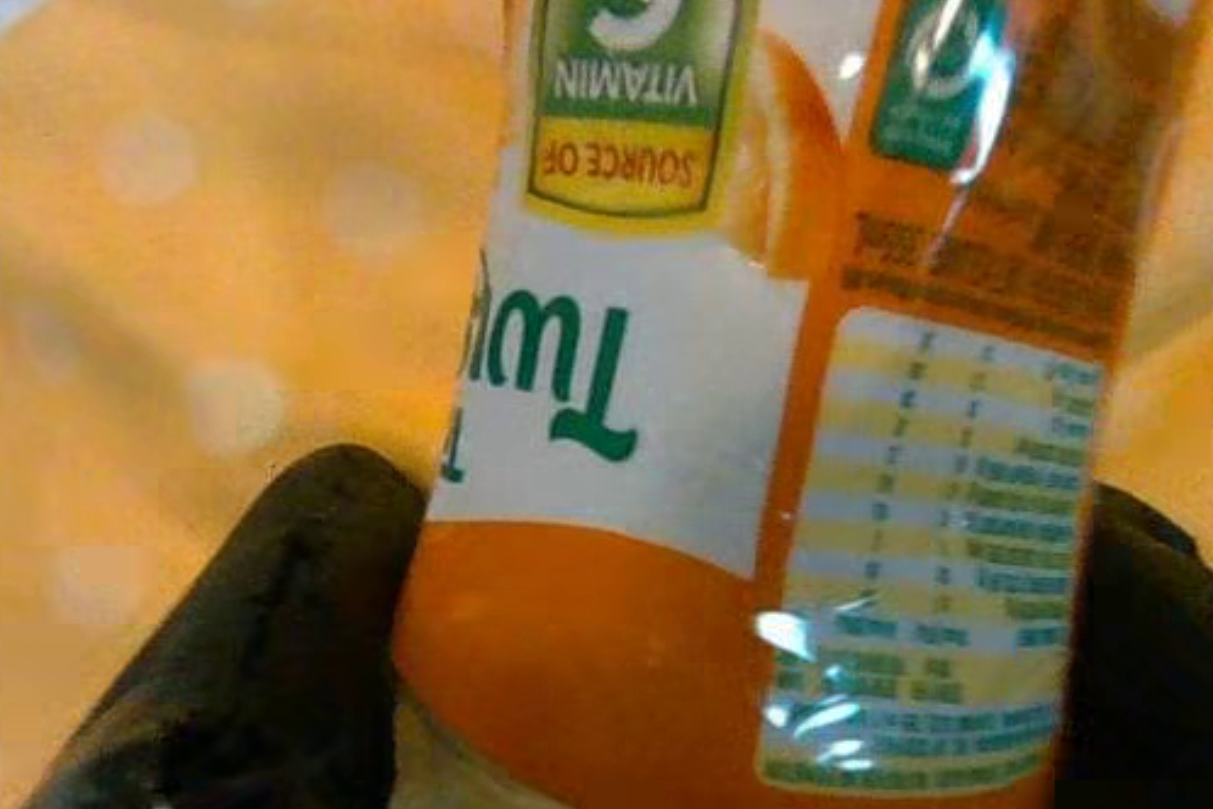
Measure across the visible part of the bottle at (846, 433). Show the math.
Physical size ≈ 4.3 cm
Endpoints: (462, 375), (1088, 470)
Size in pixels = √((1088 - 462)² + (470 - 375)²) = 633 px
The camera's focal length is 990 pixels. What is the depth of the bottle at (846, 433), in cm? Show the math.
Depth = focal length · physical size / size in pixels = 990 · 4.3 / 633 = 6.7 cm
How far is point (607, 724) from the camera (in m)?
0.063
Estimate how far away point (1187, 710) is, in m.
0.065
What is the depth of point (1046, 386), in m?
0.064
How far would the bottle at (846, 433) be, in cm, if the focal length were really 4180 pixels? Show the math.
Depth = focal length · physical size / size in pixels = 4180 · 4.3 / 633 = 28.4 cm
